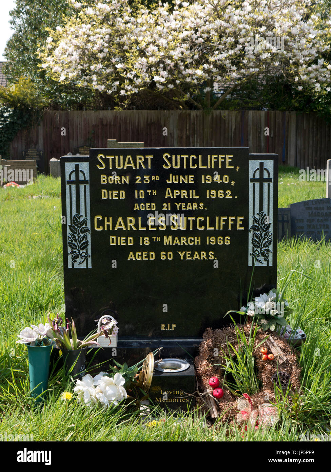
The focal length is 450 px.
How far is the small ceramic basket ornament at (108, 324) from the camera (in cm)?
312.9
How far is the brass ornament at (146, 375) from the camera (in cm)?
287.9
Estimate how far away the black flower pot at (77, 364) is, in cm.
287.7
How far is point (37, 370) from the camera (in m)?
2.758
